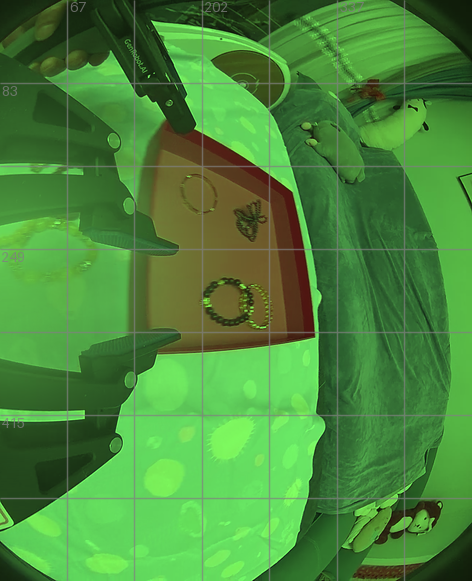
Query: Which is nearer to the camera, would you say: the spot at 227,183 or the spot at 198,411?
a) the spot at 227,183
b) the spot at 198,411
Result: b) the spot at 198,411
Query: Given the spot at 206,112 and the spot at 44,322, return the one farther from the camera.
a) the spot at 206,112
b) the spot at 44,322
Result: a) the spot at 206,112
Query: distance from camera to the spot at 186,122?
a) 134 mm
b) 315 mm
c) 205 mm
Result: a) 134 mm
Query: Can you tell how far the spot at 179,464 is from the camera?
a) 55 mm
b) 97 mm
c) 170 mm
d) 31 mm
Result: c) 170 mm
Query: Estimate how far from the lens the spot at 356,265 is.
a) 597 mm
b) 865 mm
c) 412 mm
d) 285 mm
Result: b) 865 mm
